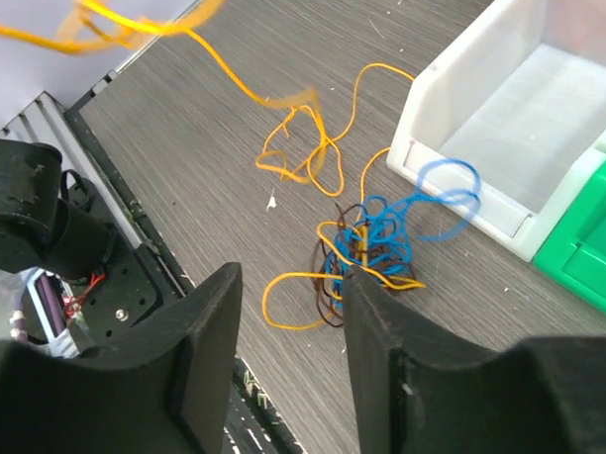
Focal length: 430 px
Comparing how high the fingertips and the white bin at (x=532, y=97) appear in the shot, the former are lower.
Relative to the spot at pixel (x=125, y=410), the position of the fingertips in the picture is higher.
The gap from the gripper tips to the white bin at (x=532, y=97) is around 11.2 inches.
